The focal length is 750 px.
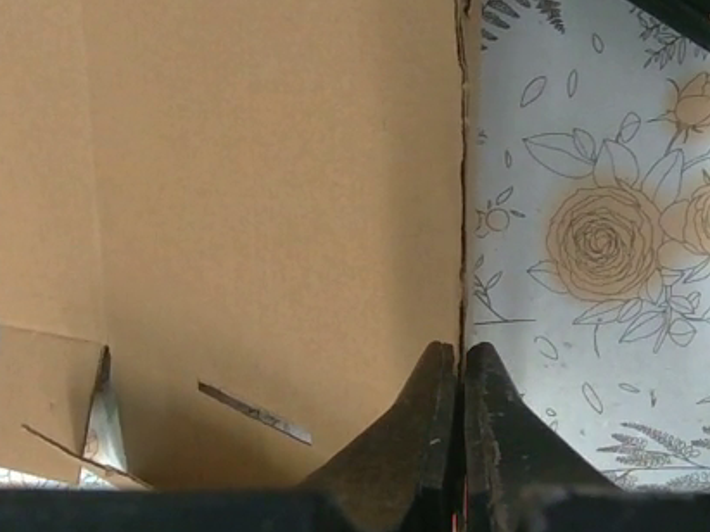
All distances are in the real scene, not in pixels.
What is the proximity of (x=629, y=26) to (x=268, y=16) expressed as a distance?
4.56 inches

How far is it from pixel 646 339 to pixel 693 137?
72 millimetres

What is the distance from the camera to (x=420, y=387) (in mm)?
115

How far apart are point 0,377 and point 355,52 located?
0.213 meters

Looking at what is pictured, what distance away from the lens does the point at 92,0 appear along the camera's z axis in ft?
0.873

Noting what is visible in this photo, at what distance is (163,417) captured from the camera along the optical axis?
304 mm

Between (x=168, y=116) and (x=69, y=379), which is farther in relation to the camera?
(x=69, y=379)

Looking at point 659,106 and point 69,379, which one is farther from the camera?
point 69,379

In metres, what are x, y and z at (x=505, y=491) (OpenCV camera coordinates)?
(0.015, 0.023, 0.075)

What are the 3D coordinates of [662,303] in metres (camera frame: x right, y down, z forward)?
(0.107, 0.013, 0.248)

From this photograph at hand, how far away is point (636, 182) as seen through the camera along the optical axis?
0.798ft

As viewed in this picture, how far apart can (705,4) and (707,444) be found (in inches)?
5.90

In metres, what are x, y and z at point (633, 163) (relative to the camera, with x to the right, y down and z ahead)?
(0.094, -0.035, 0.243)

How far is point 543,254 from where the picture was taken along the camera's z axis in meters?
0.259

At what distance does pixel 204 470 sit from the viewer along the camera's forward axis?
30.2 centimetres

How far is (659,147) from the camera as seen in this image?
239 mm

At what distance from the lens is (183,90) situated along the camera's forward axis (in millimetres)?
257

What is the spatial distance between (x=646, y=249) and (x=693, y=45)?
0.226ft

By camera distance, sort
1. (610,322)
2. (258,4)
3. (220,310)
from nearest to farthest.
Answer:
(258,4)
(610,322)
(220,310)

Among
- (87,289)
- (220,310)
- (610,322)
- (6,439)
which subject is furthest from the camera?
(6,439)

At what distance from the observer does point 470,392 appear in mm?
111

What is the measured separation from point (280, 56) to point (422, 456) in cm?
17.4

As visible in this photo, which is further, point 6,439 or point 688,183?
point 6,439
